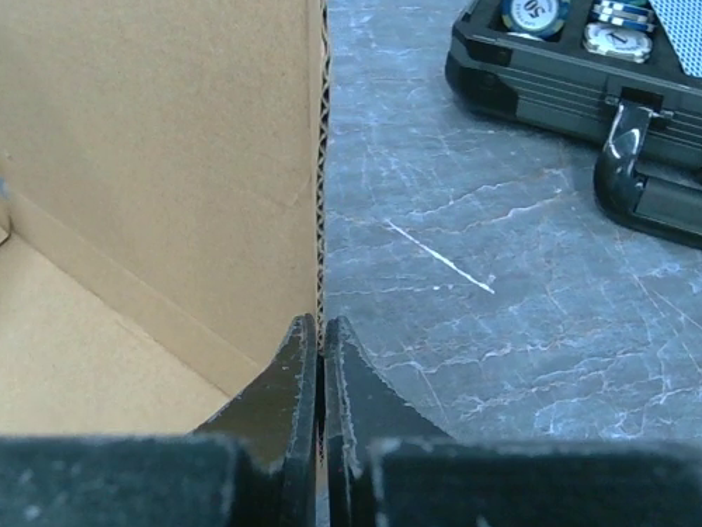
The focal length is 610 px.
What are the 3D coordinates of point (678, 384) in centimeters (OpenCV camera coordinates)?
(14.4, 5.3, 27.1)

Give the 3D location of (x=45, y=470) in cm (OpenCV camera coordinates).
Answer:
(-1.7, 1.1, 3.2)

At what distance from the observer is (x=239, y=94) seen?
0.13m

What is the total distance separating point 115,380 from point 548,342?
0.19 metres

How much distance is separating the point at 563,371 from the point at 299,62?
0.21 m

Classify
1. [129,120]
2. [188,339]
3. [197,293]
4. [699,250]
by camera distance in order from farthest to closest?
[699,250] > [188,339] > [197,293] > [129,120]

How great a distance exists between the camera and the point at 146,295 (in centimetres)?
23.0

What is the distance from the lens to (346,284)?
0.30 metres

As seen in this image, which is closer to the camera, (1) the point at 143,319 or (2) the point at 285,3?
(2) the point at 285,3

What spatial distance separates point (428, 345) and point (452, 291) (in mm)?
34

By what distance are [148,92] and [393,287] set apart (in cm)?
17.1

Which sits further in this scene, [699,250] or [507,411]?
[699,250]

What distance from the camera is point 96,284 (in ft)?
0.85

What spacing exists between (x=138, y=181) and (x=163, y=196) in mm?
12

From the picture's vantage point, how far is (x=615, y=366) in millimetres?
275

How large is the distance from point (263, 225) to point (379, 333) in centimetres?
14.0

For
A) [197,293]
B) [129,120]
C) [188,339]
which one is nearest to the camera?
[129,120]

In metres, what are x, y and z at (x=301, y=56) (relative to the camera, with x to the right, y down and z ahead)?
(-0.010, -0.039, 0.114)

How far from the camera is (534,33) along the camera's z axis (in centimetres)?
37.7

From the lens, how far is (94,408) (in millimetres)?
237

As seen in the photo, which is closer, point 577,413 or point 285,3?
point 285,3

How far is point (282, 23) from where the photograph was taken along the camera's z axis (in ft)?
0.37

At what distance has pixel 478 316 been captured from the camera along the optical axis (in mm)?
289
